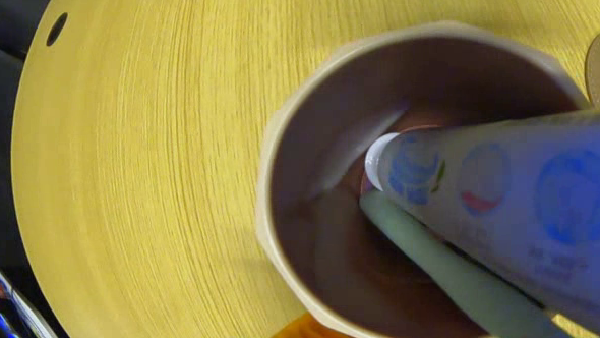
Camera-to-point at [296, 44] range in centimeters? Roughly is fine. Just the number.
=> 25
distance camera the point at [233, 194]
In centimeters, please. Roughly is fine. Just the number.
=> 27
depth from camera for the point at [192, 214]
In centimeters, please. Roughly is fine. Just the number.
=> 29
What's the 3D distance the point at [221, 15] to the point at [252, 258] in centimeters? Roughly is fine. Just the number.
=> 25
